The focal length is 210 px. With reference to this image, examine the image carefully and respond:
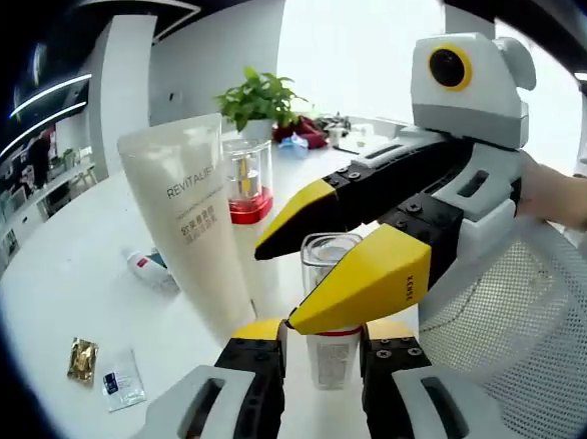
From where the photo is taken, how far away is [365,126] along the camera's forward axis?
1.49 m

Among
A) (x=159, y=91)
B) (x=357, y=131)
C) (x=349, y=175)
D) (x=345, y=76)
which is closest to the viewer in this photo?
(x=349, y=175)

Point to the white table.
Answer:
(55, 283)

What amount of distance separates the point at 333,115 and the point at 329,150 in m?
0.79

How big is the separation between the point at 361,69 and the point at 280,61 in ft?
2.83

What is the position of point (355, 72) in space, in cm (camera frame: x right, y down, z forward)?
(57.7, -151.8, 172.3)

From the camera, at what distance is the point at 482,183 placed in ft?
0.19

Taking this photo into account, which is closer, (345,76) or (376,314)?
(376,314)

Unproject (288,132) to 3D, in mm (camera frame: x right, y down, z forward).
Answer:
(-27, -389, 895)

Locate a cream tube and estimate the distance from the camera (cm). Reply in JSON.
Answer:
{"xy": [190, 223], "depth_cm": 8.5}

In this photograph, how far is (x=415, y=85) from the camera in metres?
0.10

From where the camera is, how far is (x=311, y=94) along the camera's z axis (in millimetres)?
1971

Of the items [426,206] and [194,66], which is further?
[194,66]

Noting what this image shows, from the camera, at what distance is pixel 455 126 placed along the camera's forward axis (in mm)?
84

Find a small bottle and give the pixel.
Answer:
(332, 361)

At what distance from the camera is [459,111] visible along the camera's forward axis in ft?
0.25

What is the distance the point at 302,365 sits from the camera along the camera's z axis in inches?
6.10

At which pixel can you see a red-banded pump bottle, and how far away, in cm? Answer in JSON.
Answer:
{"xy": [245, 178], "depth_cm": 12.8}

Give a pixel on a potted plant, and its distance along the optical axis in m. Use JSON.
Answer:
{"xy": [260, 93], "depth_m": 0.774}

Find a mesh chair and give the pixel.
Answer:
(516, 333)

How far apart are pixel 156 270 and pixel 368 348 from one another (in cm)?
24.8

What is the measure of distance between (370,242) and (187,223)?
0.239ft

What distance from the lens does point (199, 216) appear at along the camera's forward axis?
0.296ft
